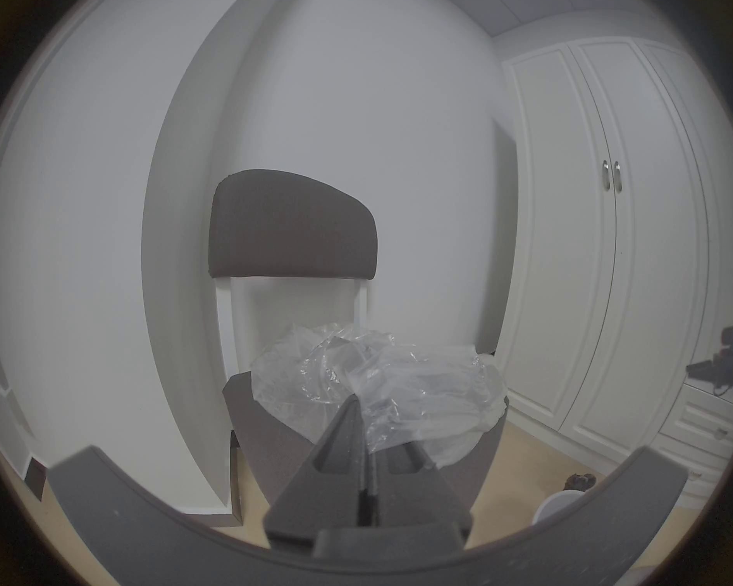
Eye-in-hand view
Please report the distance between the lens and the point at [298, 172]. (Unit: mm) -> 475 millimeters.
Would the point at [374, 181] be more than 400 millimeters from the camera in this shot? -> Yes.
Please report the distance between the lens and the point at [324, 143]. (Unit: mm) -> 488 millimeters.
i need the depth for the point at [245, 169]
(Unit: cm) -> 41.0 centimeters.
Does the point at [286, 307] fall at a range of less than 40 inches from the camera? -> Yes.
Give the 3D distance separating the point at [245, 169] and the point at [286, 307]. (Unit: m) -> 0.383 meters.
